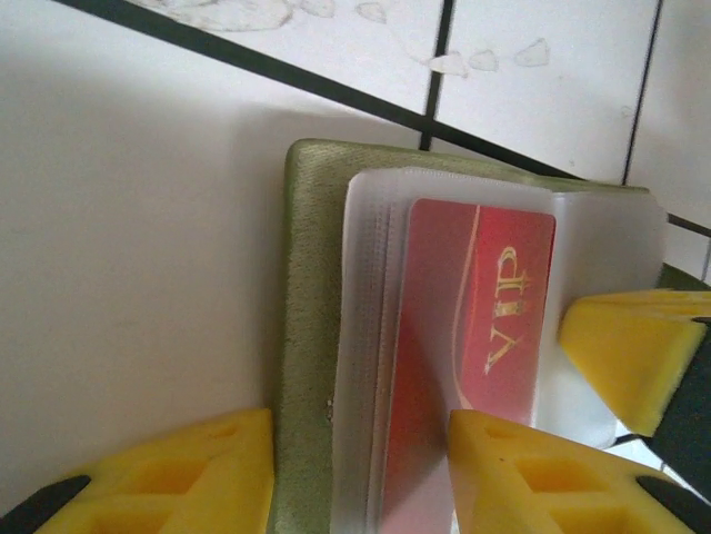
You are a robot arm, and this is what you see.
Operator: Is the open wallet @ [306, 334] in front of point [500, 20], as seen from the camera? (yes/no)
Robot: Yes.
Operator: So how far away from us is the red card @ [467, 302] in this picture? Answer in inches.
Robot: About 4 in.
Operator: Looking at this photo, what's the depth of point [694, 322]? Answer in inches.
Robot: About 4 in.
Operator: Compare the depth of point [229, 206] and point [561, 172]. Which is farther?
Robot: Point [561, 172].
